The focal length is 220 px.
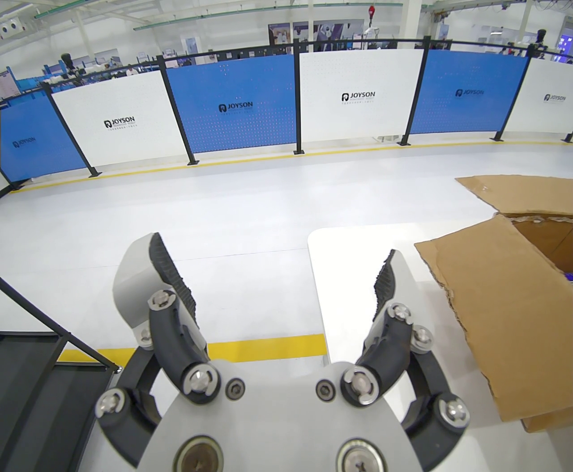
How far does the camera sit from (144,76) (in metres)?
2.045

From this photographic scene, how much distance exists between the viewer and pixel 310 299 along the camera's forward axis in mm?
1172

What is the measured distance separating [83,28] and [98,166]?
18.842ft

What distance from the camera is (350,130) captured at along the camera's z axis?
254.1 centimetres

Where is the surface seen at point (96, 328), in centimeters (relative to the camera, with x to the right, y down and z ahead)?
(-96.9, 47.0, 108.9)

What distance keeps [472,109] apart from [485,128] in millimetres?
386

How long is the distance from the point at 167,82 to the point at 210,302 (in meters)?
2.307

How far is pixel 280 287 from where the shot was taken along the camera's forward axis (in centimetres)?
123.6

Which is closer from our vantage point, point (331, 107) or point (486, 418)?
point (486, 418)

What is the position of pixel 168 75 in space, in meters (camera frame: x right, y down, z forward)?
(-1.102, -1.677, 2.081)

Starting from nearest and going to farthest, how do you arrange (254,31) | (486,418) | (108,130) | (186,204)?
(486,418), (186,204), (108,130), (254,31)

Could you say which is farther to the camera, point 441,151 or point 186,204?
point 441,151

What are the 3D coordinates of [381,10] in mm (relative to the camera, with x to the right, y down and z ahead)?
(2593, -5714, 4828)

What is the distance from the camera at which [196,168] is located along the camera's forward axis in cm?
248.4

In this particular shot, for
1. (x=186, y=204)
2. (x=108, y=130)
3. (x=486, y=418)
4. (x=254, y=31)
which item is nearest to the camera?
(x=486, y=418)

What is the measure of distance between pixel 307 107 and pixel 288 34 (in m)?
5.814

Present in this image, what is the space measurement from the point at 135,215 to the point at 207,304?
1.223 m

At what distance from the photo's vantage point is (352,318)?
1.151ft

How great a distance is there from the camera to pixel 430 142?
265.8 cm

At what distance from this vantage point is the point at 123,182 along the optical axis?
2347 millimetres

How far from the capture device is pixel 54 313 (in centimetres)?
116.0

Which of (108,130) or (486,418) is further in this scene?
(108,130)

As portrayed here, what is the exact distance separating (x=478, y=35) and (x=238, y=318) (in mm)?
9457
